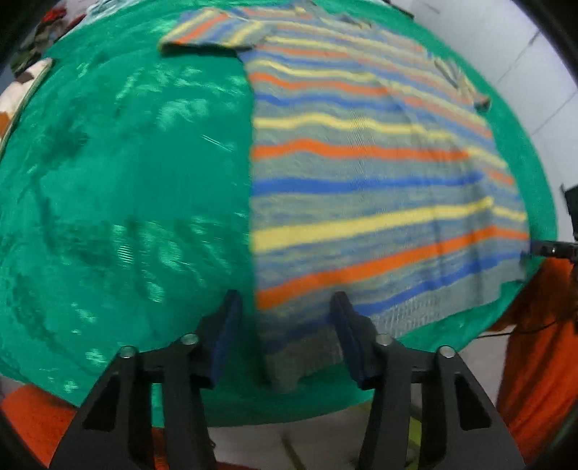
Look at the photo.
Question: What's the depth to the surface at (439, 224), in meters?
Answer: 0.148

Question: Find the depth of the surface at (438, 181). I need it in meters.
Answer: 0.162

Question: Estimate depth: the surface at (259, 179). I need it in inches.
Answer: 5.3

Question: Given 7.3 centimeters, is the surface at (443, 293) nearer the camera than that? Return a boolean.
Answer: False

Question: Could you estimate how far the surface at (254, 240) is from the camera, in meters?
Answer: 0.125

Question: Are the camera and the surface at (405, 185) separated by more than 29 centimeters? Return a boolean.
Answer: False

